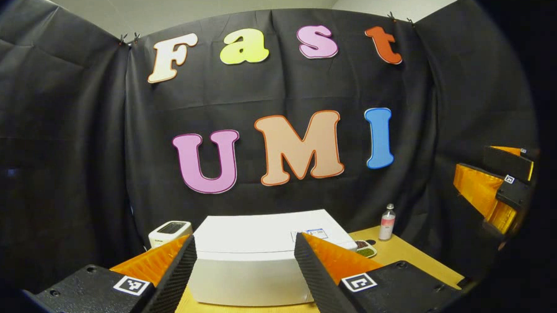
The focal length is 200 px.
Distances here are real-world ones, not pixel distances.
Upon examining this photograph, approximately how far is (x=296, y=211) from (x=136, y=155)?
2.484 feet

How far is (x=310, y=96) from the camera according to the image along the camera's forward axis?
0.762 meters

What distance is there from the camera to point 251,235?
0.450 meters

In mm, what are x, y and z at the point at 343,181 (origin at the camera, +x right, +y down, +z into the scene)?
(268, 116, 775)

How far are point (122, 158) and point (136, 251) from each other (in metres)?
0.546

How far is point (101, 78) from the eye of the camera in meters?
0.554

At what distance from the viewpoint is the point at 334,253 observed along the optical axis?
0.110 metres

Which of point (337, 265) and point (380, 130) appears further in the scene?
point (380, 130)

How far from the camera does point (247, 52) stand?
0.764m

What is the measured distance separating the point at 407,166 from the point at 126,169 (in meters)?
1.302

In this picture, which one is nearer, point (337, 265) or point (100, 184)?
point (337, 265)

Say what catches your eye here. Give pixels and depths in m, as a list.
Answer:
- small bottle (388, 222): 0.657 m
- white microwave oven (255, 262): 0.345 m

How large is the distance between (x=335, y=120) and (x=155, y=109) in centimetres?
77.9

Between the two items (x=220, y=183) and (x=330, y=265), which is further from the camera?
(x=220, y=183)

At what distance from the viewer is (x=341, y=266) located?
0.094 metres

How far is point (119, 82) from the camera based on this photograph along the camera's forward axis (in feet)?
2.196

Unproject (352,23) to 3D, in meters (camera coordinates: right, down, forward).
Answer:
(0.439, -0.776, 0.767)

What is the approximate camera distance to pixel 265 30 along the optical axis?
74.1 centimetres
